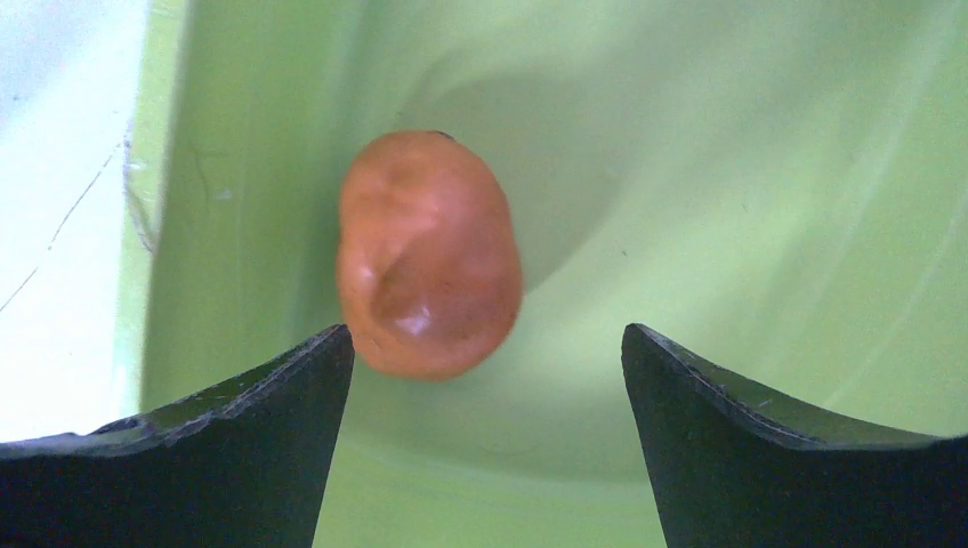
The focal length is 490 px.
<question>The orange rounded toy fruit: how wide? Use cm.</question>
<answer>6.1 cm, roughly.</answer>
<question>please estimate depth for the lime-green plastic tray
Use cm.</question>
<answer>About 21.6 cm from the camera.</answer>
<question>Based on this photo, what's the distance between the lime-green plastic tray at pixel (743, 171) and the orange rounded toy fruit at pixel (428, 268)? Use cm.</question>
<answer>approx 15.2 cm</answer>
